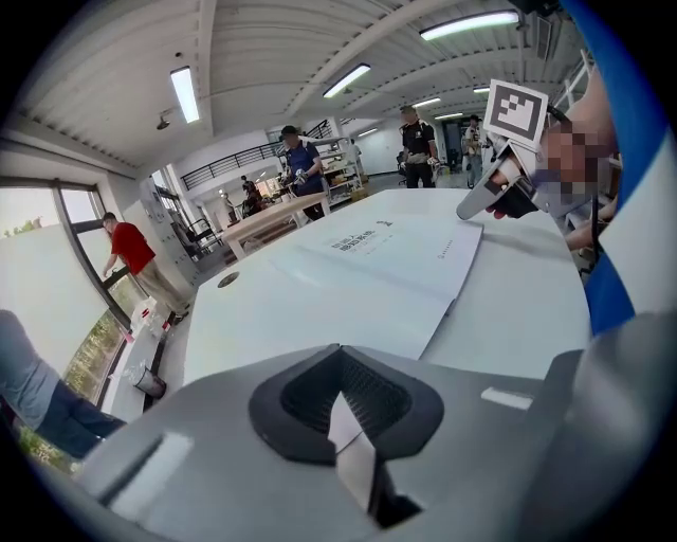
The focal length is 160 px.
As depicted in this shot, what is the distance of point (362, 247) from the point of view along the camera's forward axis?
243 millimetres

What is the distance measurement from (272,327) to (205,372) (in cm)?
9.5

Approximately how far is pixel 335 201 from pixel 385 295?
14.851ft

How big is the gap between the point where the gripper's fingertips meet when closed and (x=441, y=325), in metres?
0.08

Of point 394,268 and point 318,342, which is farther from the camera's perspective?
point 394,268

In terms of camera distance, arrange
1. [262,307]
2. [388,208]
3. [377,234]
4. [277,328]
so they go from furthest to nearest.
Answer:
[388,208], [377,234], [262,307], [277,328]

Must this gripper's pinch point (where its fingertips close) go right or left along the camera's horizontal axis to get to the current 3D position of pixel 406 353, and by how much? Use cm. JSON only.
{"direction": "right", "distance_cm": 4.2}

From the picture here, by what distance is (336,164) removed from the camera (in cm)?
387.1

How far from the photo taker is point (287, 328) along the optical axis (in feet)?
0.52

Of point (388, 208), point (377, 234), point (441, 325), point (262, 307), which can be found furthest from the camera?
point (388, 208)

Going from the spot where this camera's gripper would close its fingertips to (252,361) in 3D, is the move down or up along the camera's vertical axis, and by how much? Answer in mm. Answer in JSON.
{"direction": "down", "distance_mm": 36}

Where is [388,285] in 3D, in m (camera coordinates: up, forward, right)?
(-0.015, 0.160, 0.053)

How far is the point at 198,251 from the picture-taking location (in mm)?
3342

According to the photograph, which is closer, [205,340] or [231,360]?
[231,360]

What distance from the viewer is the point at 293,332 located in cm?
15.2

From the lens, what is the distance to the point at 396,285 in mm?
157

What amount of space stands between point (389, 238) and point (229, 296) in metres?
0.29

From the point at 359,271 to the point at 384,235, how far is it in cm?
10.5

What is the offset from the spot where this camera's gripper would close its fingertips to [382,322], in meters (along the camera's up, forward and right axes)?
(0.008, 0.022, 0.031)

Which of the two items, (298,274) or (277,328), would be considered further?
(298,274)

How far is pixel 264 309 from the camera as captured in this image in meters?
0.20

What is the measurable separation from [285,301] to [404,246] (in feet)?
0.59

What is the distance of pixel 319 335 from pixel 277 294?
103mm

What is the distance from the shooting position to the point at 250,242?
231.6cm

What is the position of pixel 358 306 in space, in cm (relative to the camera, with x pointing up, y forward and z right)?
(-3.5, 15.0, 2.0)

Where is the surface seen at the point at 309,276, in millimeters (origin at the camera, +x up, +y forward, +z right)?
(-9, 216, -38)

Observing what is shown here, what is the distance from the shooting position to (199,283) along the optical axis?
240.3 centimetres
